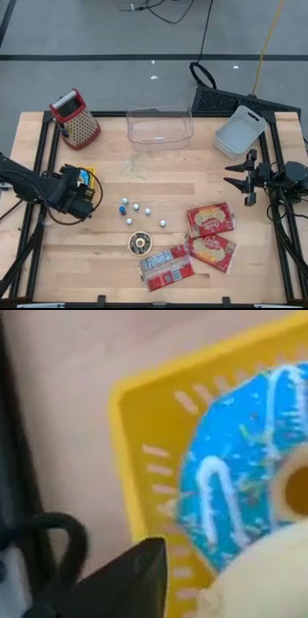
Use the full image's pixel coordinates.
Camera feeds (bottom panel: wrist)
closer to camera: point x=208, y=398 or point x=125, y=567? point x=125, y=567
What's the straight distance from point x=194, y=551 over to point x=202, y=529 in millimeters? Just the number. 21
distance from camera to point x=247, y=445 in millimeters? Just the number. 155
Give the depth of point x=162, y=390 relative to the camera. In millimeters, please. Just the number. 180
What depth would a depth sensor at the camera report for point x=194, y=551 in millimeters? Just the number. 176
Find the distance between point x=208, y=398 and point x=125, y=567. In millimeters, please. Just the number. 100
